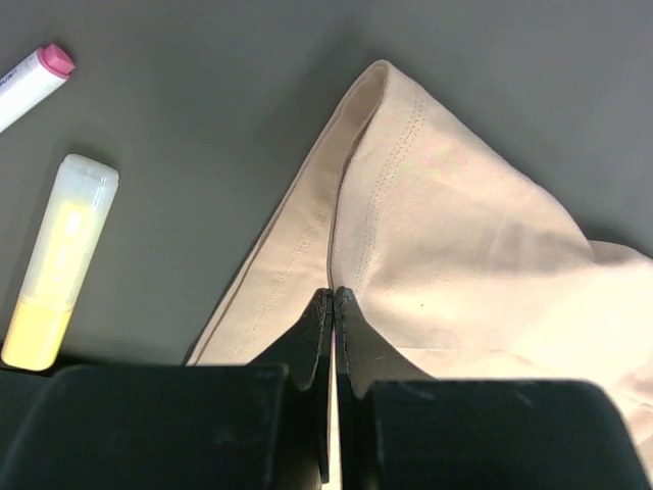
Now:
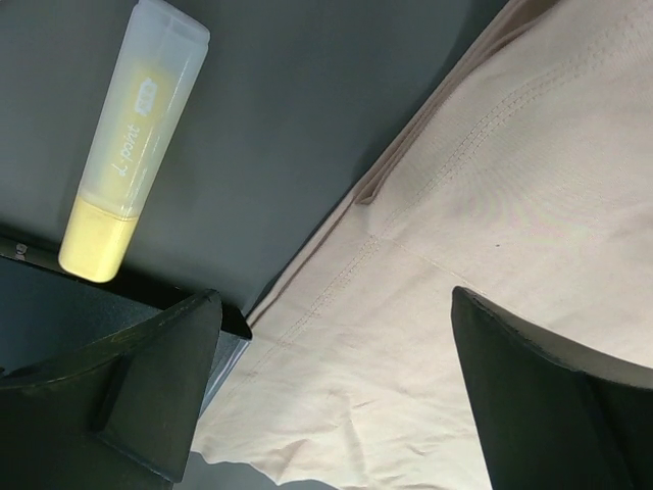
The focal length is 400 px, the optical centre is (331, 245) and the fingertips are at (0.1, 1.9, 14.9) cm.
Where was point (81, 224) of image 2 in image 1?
[22, 323]
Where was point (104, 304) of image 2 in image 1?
[44, 389]
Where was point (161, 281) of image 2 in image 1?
[96, 361]
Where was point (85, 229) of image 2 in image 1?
[26, 327]
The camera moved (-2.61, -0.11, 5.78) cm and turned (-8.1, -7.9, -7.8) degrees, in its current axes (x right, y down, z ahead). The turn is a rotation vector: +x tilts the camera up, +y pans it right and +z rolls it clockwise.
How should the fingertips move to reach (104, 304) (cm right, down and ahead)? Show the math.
Match in image 1: (44, 389)
Lens distortion: small, but the point shifts too little to triangulate reliably
Depth ~ 18.4 cm
Right of the camera ~ -10.6 cm
Down from the camera ~ 2.7 cm
From the fingertips = (right, down, depth) - fingertips = (-10.6, 2.7, 18.4) - (0.1, 1.9, 14.9) = (-10.7, 0.8, 3.5) cm
Between the fingers? no
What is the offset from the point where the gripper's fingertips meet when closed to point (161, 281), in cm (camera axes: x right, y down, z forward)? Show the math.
Match in image 1: (96, 361)
Lens distortion: small, but the point shifts too little to triangulate reliably
Depth ~ 19.8 cm
Right of the camera = (x - centre x) * depth / focal length = (161 - 331) * 19.8 / 400 = -8.4 cm
Down from the camera = (y - centre y) * depth / focal length = (281 - 245) * 19.8 / 400 = 1.8 cm
From the fingertips = (right, down, depth) - fingertips = (-8.4, 1.8, 19.8) - (0.1, 1.9, 14.9) = (-8.5, -0.1, 4.9) cm
Between the fingers? no
